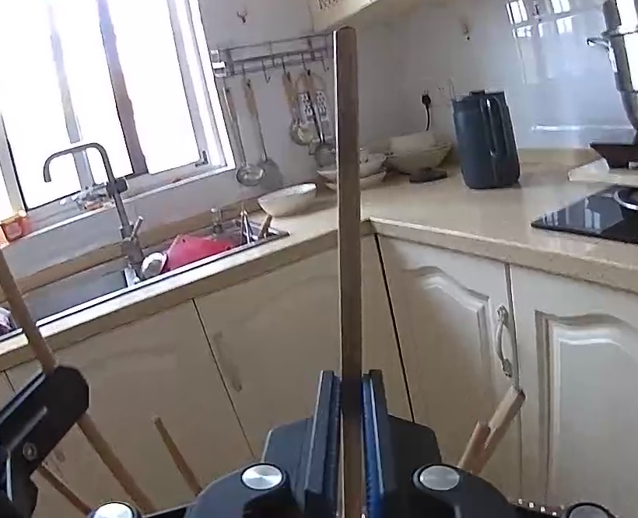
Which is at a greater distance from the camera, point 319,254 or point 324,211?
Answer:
Looking at point 319,254 and point 324,211, the one further back is point 324,211.
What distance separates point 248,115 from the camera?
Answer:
From where the picture was taken, point 248,115 is about 1.53 m away.
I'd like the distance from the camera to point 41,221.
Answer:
In this image, the depth of point 41,221 is roughly 1.37 m.
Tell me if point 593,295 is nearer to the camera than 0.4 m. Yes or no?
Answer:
No.
